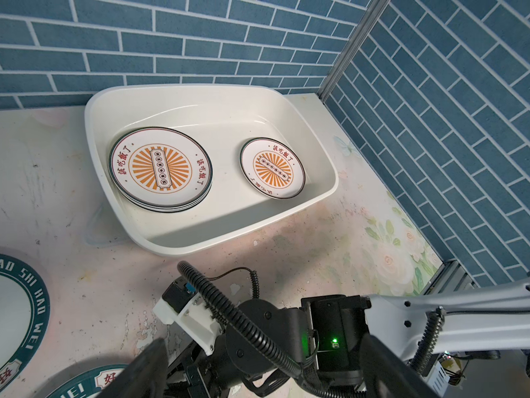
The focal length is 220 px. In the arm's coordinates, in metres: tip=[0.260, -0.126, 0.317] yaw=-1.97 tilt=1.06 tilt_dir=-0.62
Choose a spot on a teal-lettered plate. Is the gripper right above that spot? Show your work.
Teal-lettered plate: pixel (1, 295)
Where the gripper would land: (193, 360)
Gap right in the image ≈ -0.246 m
Gap up in the image ≈ 0.070 m
Image right, in the arm's axes = (cos(yaw), sin(yaw)) = (cos(-1.97), sin(-1.97)) = (-0.389, -0.921)
Image up, in the arm's axes = (-sin(yaw), cos(yaw)) = (0.921, -0.389)
Move = gap right × image right + gap up × image up = -0.246 × (-0.389, -0.921) + 0.070 × (0.921, -0.389) = (0.160, 0.199) m
Goal = tip + move = (0.260, -0.126) + (0.160, 0.199) = (0.420, 0.073) m
Length of the move = √(0.160² + 0.199²) = 0.255 m
Lined up (within 0.02 m)? 0.255 ≥ 0.02, so no
